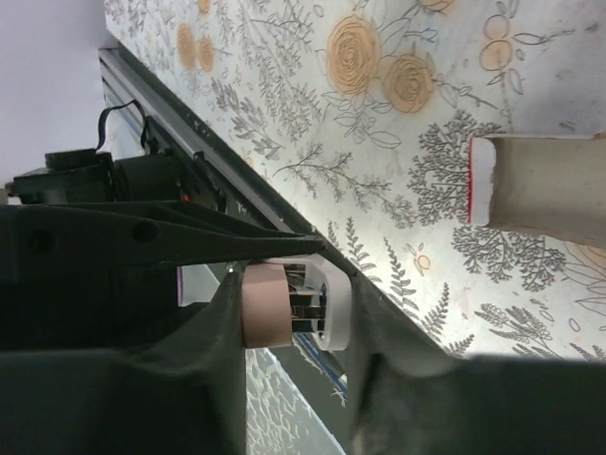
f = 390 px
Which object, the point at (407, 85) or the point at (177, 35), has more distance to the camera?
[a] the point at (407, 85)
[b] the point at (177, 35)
[b]
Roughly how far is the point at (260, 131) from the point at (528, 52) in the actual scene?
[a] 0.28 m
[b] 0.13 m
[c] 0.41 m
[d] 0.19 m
[d]
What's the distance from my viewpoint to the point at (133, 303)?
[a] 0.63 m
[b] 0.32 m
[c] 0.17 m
[c]
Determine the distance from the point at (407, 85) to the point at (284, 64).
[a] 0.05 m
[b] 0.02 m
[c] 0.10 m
[c]
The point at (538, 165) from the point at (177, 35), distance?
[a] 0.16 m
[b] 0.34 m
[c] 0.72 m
[b]
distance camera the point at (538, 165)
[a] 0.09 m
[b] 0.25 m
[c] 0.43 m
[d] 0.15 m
[d]
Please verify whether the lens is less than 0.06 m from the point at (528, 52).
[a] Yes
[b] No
[b]
